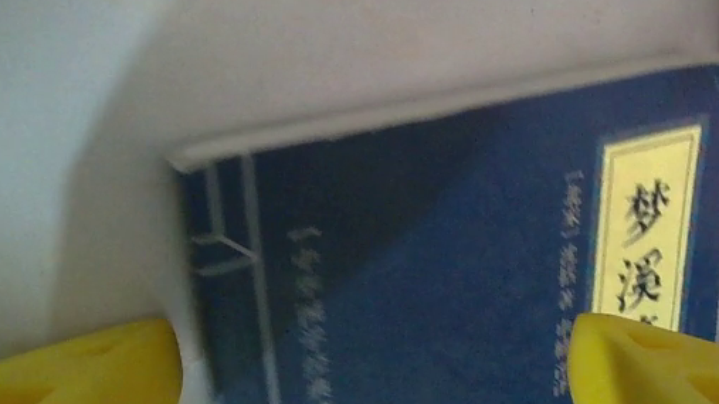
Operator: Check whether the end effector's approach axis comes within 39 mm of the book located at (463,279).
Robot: Yep.
